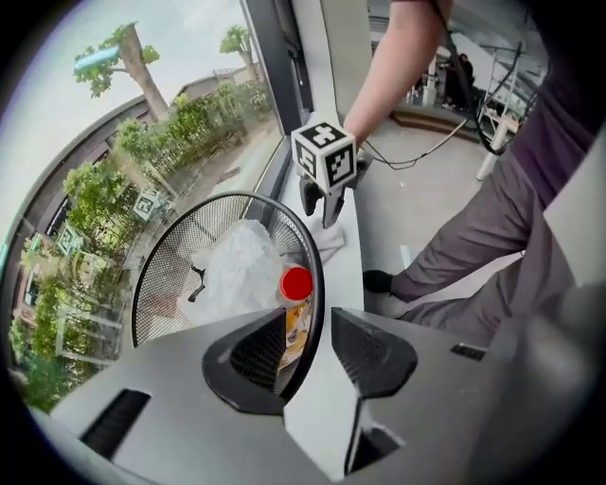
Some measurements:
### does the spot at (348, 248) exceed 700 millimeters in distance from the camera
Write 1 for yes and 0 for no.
0

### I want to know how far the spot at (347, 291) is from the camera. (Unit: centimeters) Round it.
32 centimeters

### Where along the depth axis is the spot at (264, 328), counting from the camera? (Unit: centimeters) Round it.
8 centimeters

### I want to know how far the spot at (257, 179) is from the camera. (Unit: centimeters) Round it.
55 centimeters

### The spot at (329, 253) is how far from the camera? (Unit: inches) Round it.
15 inches

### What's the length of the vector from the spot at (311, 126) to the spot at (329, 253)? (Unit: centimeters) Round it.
29 centimeters

